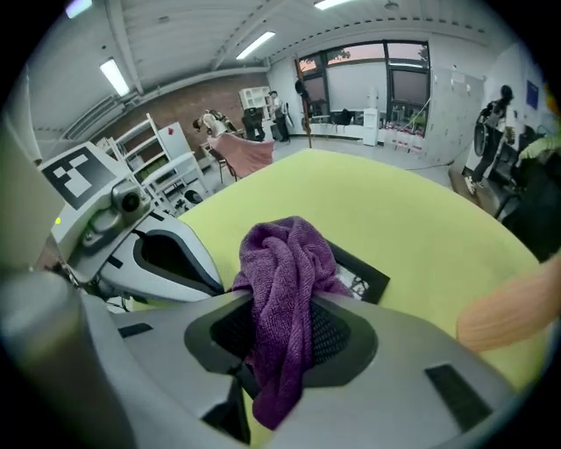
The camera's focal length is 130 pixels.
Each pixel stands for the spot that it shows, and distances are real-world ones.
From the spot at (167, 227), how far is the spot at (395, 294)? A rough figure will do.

24 centimetres

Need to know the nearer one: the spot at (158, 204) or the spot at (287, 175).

The spot at (287, 175) is nearer the lens.

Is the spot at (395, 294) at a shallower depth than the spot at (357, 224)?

yes

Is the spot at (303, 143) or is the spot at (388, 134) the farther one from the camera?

The spot at (303, 143) is further.

